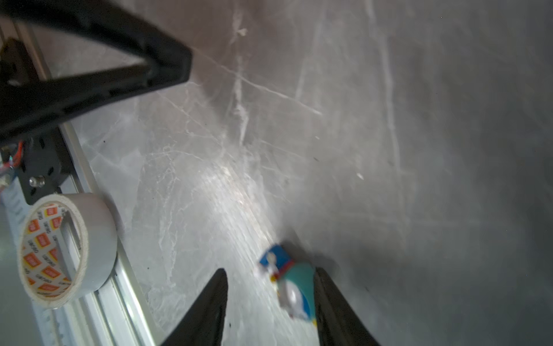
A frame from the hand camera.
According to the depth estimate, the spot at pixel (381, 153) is 12.2 cm from the camera.
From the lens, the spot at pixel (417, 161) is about 11.6 cm away.
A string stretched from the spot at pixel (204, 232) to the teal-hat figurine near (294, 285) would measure 8.3 cm.
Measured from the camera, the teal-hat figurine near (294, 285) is 10.9 cm away.
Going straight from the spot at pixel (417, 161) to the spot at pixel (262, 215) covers 10.4 cm.
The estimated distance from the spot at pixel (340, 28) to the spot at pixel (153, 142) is 17.5 cm.
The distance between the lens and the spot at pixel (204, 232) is 15.6 cm.
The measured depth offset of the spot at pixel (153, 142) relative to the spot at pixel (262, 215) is 3.4 cm.
